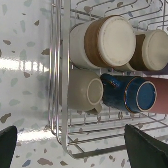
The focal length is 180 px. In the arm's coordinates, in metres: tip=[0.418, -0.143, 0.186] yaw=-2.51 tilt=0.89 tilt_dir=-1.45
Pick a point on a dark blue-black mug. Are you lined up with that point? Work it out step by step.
Dark blue-black mug: pixel (134, 93)
Spot straight below the gripper: (19, 103)
Offset right in the image ≈ 0.150 m
Offset up in the image ≈ 0.018 m
Image right, in the arm's axes = (cos(yaw), sin(yaw)) = (cos(-2.51), sin(-2.51)) = (-0.807, -0.590)
Image up, in the arm's axes = (-sin(yaw), cos(yaw)) = (0.590, -0.807)
Move = offset right × image right + offset up × image up = 0.150 × (-0.807, -0.590) + 0.018 × (0.590, -0.807) = (-0.110, -0.103) m
New position = tip + move = (0.418, -0.143) + (-0.110, -0.103) = (0.308, -0.246) m
Length of the move = √((-0.110)² + (-0.103)²) = 0.151 m
Lined up (within 0.02 m)? 0.151 ≥ 0.02, so no
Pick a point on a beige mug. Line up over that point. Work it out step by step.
Beige mug: pixel (85, 91)
Spot straight below the gripper: (19, 103)
Offset right in the image ≈ 0.070 m
Offset up in the image ≈ 0.023 m
Image right, in the arm's axes = (cos(yaw), sin(yaw)) = (cos(-2.51), sin(-2.51)) = (-0.807, -0.590)
Image up, in the arm's axes = (-sin(yaw), cos(yaw)) = (0.590, -0.807)
Move = offset right × image right + offset up × image up = 0.070 × (-0.807, -0.590) + 0.023 × (0.590, -0.807) = (-0.043, -0.060) m
New position = tip + move = (0.418, -0.143) + (-0.043, -0.060) = (0.375, -0.203) m
Length of the move = √((-0.043)² + (-0.060)²) = 0.074 m
Lined up before the move (within 0.02 m)? 0.074 ≥ 0.02, so no
